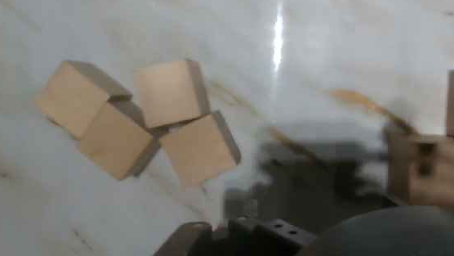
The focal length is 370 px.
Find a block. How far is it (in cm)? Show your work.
Pixel: (81, 87)
Endpoints: (62, 126), (102, 71)
Apparent span = sqrt((102 - 62)**2 + (126 - 71)**2) = 68 px
Real span ~ 6.2 cm
Depth = focal length * real span / apparent span = 370 * 6.2 / 68 = 33.7 cm
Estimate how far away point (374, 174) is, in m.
0.350
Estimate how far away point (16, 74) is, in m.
0.366
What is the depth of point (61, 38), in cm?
36.1
